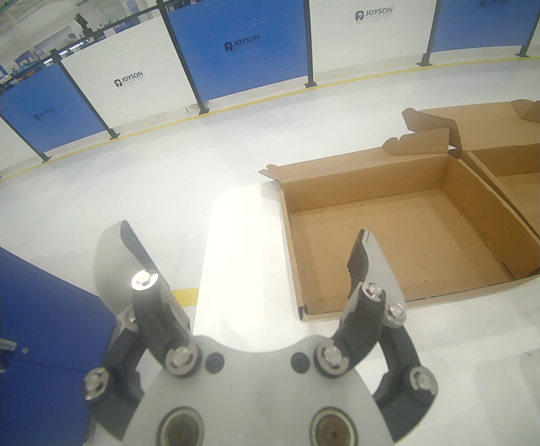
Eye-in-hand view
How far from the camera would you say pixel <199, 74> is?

It's roughly 252 cm from the lens.

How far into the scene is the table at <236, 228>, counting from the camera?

Around 43 cm.

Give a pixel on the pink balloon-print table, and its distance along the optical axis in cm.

I can't find the pink balloon-print table in this picture.

